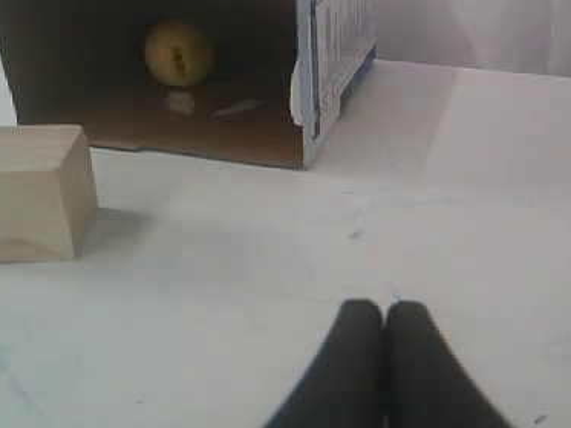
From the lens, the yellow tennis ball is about 65.3 centimeters away.
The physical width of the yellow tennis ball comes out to 5.8 centimeters.
